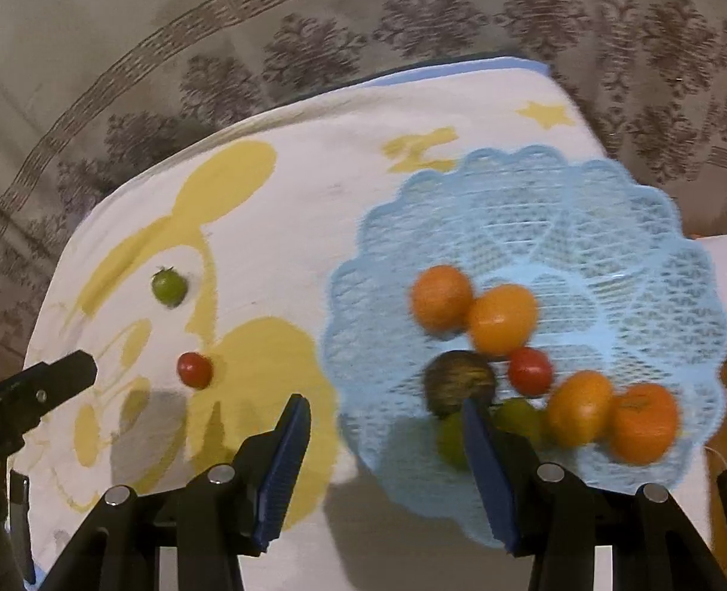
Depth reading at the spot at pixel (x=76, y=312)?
15.4 in
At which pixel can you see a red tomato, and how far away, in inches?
(x=530, y=371), 6.7 in
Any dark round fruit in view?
Yes
